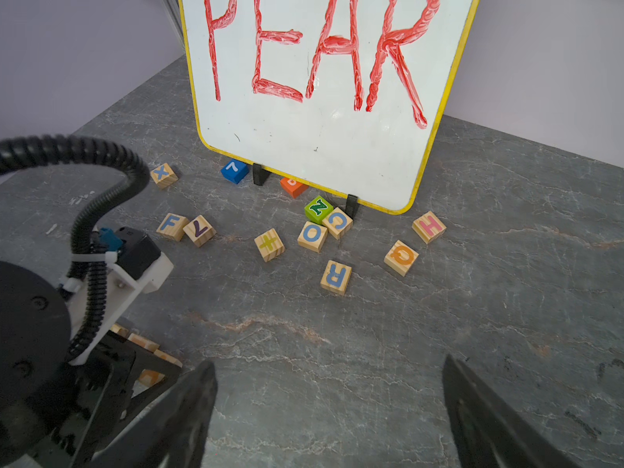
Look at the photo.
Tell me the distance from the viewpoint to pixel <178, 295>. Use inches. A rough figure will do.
Its depth is about 13 in.
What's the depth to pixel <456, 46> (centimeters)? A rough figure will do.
Looks like 23 cm.
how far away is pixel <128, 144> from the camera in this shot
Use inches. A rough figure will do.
Looks like 19 in.
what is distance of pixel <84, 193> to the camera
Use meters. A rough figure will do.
It's 0.44 m away.
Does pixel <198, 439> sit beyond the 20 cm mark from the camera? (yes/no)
No.
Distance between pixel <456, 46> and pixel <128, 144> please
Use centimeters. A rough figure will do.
Just about 53 cm.
